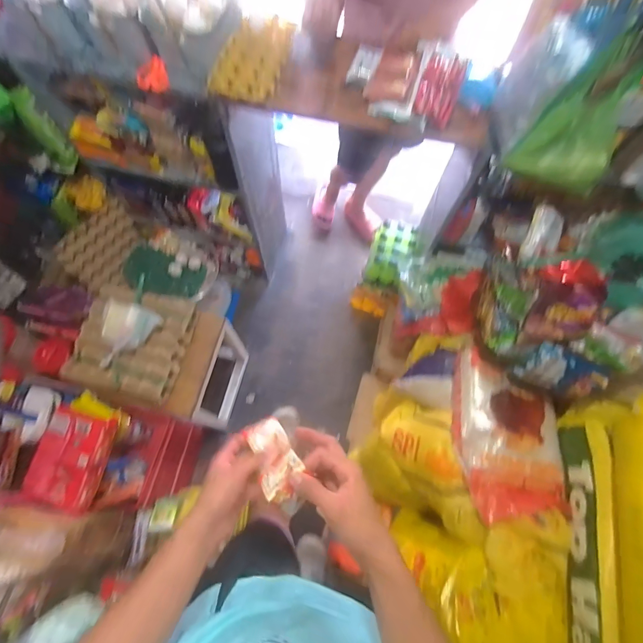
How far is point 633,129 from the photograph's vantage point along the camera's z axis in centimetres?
73.8

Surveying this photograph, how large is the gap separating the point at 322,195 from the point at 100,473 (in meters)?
1.525

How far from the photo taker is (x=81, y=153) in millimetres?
1221

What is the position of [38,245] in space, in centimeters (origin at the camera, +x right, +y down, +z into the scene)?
(-126.9, -34.1, 163.7)

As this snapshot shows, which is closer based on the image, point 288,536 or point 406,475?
point 288,536

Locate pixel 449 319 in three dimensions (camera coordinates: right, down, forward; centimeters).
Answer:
(39.1, -0.3, 111.6)

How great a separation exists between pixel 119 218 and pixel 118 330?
69.0 cm

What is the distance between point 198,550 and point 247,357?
123.6cm

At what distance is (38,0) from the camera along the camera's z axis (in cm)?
87.0

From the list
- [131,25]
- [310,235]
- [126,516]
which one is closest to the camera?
[131,25]

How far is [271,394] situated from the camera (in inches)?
64.12

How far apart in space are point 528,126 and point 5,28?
133.9 cm

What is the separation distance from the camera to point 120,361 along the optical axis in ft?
3.447

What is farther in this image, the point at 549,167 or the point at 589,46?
the point at 549,167

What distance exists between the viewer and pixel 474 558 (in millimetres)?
846

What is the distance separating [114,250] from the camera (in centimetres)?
151.6

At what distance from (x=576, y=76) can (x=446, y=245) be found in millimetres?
604

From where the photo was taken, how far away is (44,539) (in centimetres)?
72.7

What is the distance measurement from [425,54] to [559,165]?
425 mm

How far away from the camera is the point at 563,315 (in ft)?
2.336

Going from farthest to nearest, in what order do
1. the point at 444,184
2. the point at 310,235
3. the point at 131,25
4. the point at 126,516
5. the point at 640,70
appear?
the point at 310,235
the point at 444,184
the point at 126,516
the point at 131,25
the point at 640,70

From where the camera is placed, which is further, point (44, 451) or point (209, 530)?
point (44, 451)

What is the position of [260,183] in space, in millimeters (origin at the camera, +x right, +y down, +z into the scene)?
(-215, -484, 1291)
